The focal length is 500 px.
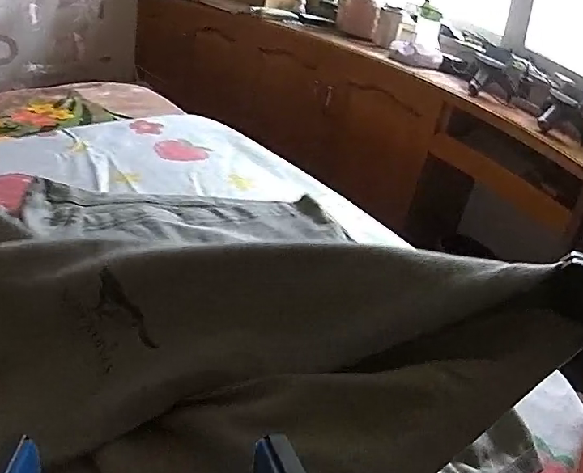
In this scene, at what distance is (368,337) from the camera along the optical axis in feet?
0.59

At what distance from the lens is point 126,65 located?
2.15 metres

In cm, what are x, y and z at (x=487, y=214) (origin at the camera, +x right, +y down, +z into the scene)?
(69.3, -9.6, 164.8)

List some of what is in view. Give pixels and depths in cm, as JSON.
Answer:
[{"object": "grey-green pants", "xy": [154, 308], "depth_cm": 19.5}]

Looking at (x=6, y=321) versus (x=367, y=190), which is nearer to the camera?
(x=6, y=321)

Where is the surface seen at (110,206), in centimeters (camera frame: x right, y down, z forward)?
(-12.0, -2.2, 31.9)

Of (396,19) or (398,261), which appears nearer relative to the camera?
(398,261)

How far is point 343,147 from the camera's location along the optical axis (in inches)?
60.79

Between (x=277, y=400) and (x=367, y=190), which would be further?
(x=367, y=190)

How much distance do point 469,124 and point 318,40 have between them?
0.53 m

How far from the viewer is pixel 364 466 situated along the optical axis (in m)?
0.14

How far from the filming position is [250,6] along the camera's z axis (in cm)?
169.3

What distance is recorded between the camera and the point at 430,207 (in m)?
1.50

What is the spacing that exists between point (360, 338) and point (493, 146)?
122.9cm

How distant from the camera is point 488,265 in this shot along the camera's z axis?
180mm

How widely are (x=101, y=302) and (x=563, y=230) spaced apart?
117.7 centimetres

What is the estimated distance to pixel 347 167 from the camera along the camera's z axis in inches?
61.22

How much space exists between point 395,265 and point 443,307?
25 mm
